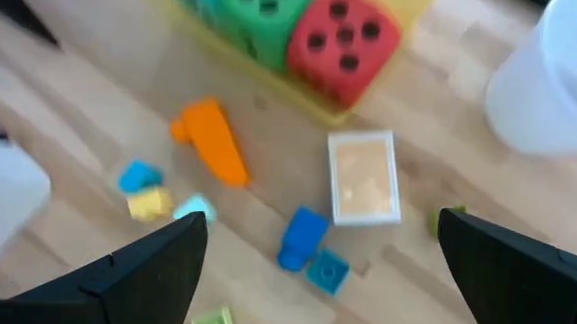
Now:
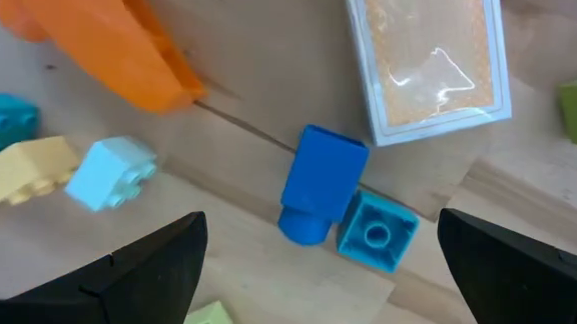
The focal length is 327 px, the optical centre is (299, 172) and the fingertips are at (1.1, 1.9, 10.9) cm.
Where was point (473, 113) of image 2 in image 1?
[381, 215]
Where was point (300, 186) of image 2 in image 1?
[293, 234]
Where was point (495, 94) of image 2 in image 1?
[392, 207]
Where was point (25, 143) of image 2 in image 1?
[159, 186]
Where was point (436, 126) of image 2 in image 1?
[363, 218]
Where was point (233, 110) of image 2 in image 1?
[264, 195]
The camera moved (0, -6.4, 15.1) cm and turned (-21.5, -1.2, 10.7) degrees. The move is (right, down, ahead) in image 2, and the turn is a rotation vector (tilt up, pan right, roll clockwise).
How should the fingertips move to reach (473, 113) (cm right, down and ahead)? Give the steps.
Same point in image 1: (381, 215)
Lens distortion: small
Corrected for the turn = (381, 215) rotated by (21.5, 1.2, -10.7) degrees = (386, 73)
Shift in x = 386 - 473 = -87 px
Pixels from centre = 386 - 299 = 87 px
Depth = (focal length · move right - pixels from centre · move ahead) / shift = (327 · 0 - 87 · 15.1) / (-87) = (0 - 1313.7) / (-87) = -1313.7 / (-87) = 15.1 cm
Right of the camera = (x - centre x) · depth / focal length = (473 - 299) · 15.1 / 327 = 8.0 cm
Down from the camera = (y - centre y) · depth / focal length = (113 - 172) · 15.1 / 327 = -2.7 cm
From the fingertips = (right, down, depth) - fingertips = (8.0, -2.7, 15.1) - (1.1, 1.9, 10.9) = (6.9, -4.6, 4.2) cm
Would the fingertips close on that exact spot? no
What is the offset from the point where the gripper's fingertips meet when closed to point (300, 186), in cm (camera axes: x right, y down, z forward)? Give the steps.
Same point in image 1: (293, 234)
Lens distortion: small
Corrected for the turn = (293, 234) rotated by (21.5, 1.2, -10.7) degrees = (300, 110)
Shift in y = 110 - 186 = -76 px
Pixels from centre = 110 - 172 = -62 px
Depth = (focal length · move down - pixels from centre · move ahead) / shift = (327 · (-6.4) - (-62) · 15.1) / (-76) = (-2092.8 - (-936.2)) / (-76) = -1156.6 / (-76) = 15.2 cm
Right of the camera = (x - centre x) · depth / focal length = (300 - 299) · 15.2 / 327 = 0.0 cm
Down from the camera = (y - centre y) · depth / focal length = (186 - 172) · 15.2 / 327 = 0.7 cm
From the fingertips = (right, down, depth) - fingertips = (0.0, 0.7, 15.2) - (1.1, 1.9, 10.9) = (-1.1, -1.2, 4.3) cm
Would the fingertips close on that exact spot? no
